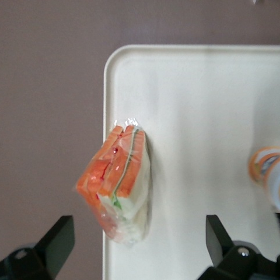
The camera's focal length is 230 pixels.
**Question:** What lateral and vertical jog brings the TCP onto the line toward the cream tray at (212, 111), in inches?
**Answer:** The offset is 3.0 inches to the right and 2.9 inches up.

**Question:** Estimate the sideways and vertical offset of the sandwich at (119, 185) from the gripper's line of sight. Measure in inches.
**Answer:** It needs 0.8 inches to the left and 0.4 inches up.

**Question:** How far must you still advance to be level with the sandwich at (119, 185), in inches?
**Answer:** 1.4 inches in the pointing direction.

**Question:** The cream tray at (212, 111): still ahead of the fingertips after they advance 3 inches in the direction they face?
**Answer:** Yes.

